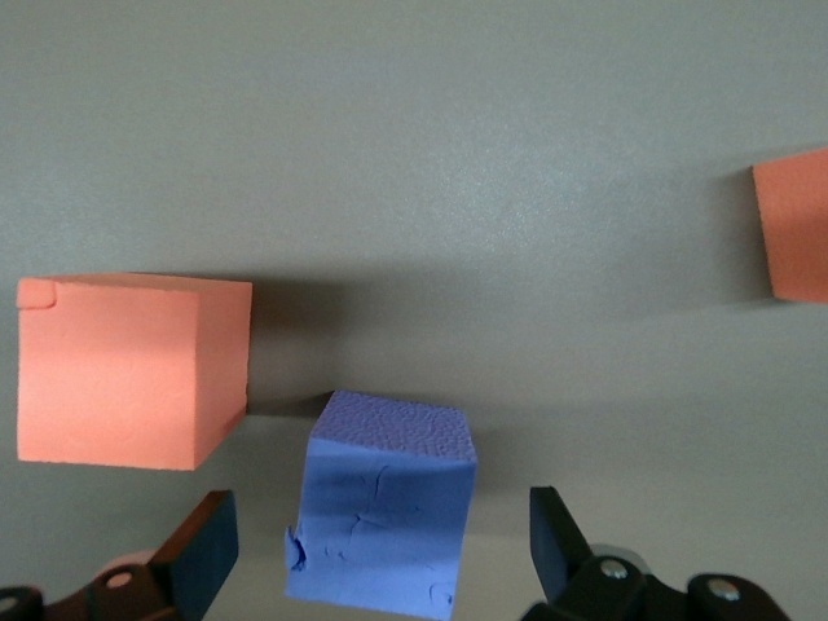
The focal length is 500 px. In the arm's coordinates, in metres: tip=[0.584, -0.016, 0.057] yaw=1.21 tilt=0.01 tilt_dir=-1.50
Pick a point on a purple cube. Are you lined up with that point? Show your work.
Purple cube: pixel (383, 506)
Going straight down, the gripper lands at: (384, 486)
Error right in the image ≈ -0.001 m
Error up in the image ≈ -0.007 m
Image right, in the arm's axes = (cos(yaw), sin(yaw)) = (cos(1.21), sin(1.21)) = (0.353, 0.936)
Image up, in the arm's axes = (-sin(yaw), cos(yaw)) = (-0.936, 0.353)
Move = error right × image right + error up × image up = -0.001 × (0.353, 0.936) + (-0.007) × (-0.936, 0.353) = (0.006, -0.003) m
Target = tip + move = (0.584, -0.016) + (0.006, -0.003) = (0.590, -0.019) m
Length of the move = √(0.006² + (-0.003)²) = 0.007 m
Lined up (within 0.02 m)? 0.007 < 0.02, so yes
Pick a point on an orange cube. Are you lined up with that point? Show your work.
Orange cube: pixel (130, 368)
Going straight down, the gripper lands at: (384, 486)
Error right in the image ≈ -0.083 m
Error up in the image ≈ 0.042 m
Image right, in the arm's axes = (cos(yaw), sin(yaw)) = (cos(1.21), sin(1.21)) = (0.353, 0.936)
Image up, in the arm's axes = (-sin(yaw), cos(yaw)) = (-0.936, 0.353)
Move = error right × image right + error up × image up = -0.083 × (0.353, 0.936) + 0.042 × (-0.936, 0.353) = (-0.069, -0.063) m
Target = tip + move = (0.584, -0.016) + (-0.069, -0.063) = (0.515, -0.079) m
Length of the move = √((-0.069)² + (-0.063)²) = 0.093 m
Lined up (within 0.02 m)? 0.093 ≥ 0.02, so no
